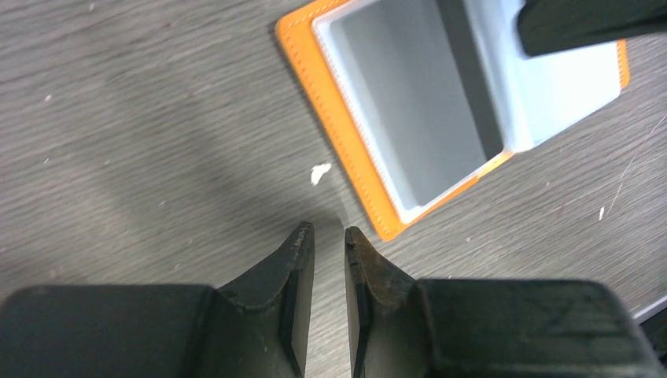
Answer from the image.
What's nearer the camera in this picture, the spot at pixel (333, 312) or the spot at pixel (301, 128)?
The closer one is the spot at pixel (301, 128).

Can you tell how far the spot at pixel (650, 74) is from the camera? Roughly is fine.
The depth is 19 cm.

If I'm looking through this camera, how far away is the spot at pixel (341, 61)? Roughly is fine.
That's 13 cm.

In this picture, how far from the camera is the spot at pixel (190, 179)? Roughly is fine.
13 cm.

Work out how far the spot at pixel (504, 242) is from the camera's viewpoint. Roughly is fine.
Depth: 19 cm.

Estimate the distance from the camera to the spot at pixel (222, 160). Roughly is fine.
13 cm from the camera.

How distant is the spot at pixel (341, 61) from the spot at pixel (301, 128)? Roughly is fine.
Roughly 3 cm in a straight line.

